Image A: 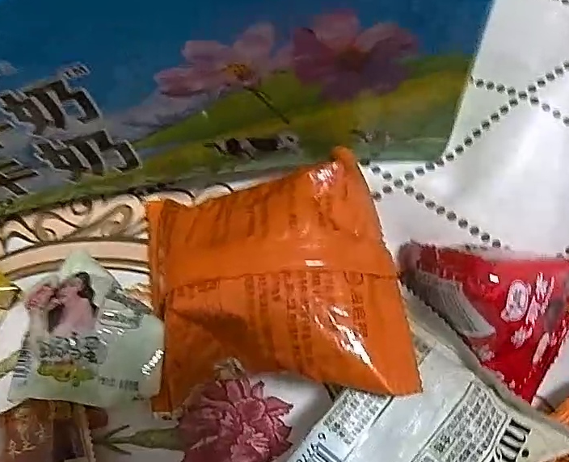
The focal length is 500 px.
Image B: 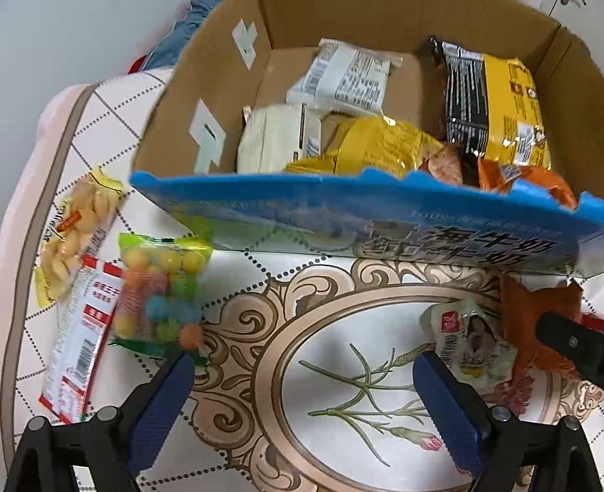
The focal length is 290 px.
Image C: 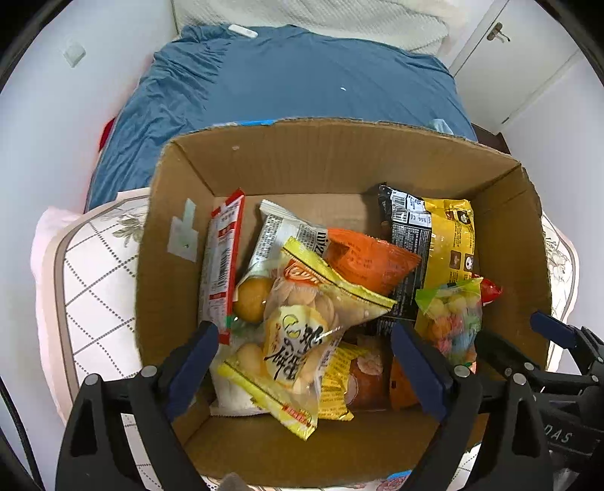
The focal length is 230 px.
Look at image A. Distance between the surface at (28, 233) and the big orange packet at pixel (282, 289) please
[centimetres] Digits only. 14.2
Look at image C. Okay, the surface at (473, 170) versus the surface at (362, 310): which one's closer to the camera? surface at (362, 310)
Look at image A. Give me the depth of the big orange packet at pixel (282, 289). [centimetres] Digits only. 16.3
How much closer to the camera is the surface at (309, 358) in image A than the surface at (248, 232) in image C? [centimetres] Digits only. 7.1
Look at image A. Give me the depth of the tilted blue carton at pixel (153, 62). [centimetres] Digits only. 14.6
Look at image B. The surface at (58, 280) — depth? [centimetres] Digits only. 17.7
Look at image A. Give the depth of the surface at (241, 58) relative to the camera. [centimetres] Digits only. 15.0
